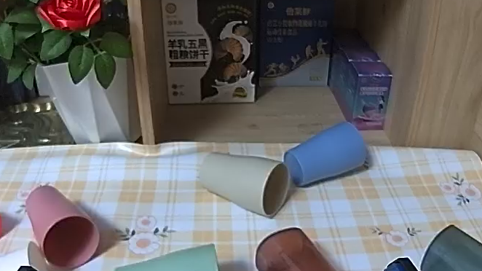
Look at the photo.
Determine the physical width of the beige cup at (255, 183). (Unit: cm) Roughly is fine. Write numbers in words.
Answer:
six centimetres
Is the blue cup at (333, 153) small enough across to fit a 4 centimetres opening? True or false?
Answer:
false
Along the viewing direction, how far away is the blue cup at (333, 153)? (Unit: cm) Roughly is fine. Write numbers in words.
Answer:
sixty centimetres
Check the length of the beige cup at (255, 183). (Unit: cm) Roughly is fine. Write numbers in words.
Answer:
twelve centimetres
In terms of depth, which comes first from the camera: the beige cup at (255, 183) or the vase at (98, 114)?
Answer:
the beige cup
